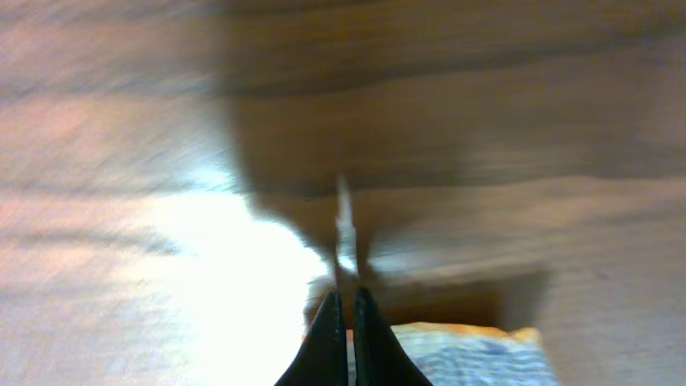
**Question:** Tell me the distance between the camera and pixel (30, 43). Give it in m. Roughly is fine. Use a full sentence.
**Answer:** The distance between the lens and pixel (30, 43) is 0.07 m.

**Question:** Pixel (83, 224) — depth (m)? Roughly is fine. Use a full sentence.
**Answer:** The depth at pixel (83, 224) is 0.09 m.

**Question:** Checking: how far is pixel (54, 264) from my camera right now (m)? Roughly is fine. Use a full sentence.
**Answer:** The range from the camera to pixel (54, 264) is 0.09 m.

**Question:** Camera-to-pixel (349, 249) range (m)? Roughly is fine. Use a full sentence.
**Answer:** In camera coordinates, pixel (349, 249) has a depth of 0.10 m.

**Question:** how far away is pixel (54, 264) from pixel (30, 43)
Give it in m. Roughly is fine. Use a full sentence.
**Answer:** Going straight from pixel (30, 43) to pixel (54, 264) covers 0.06 m.

**Question:** At what distance from the camera does pixel (213, 74) appear (m)? Roughly is fine. Use a full sentence.
**Answer:** From the lens, pixel (213, 74) is about 0.08 m away.

**Question:** Taking depth into account, what's the distance between pixel (213, 74) and pixel (83, 224) (m)? Roughly is fine. Tell me briefly.
**Answer:** Straight-line distance, pixel (213, 74) to pixel (83, 224): 0.05 m.

